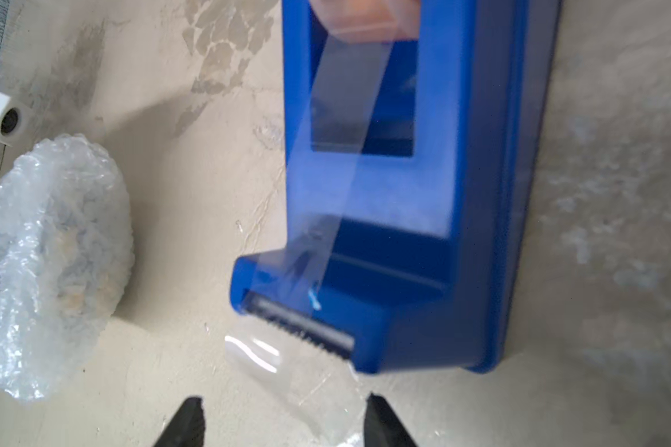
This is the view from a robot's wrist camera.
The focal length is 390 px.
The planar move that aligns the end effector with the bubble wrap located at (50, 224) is 4.2 inches to the left and 0.0 inches up.
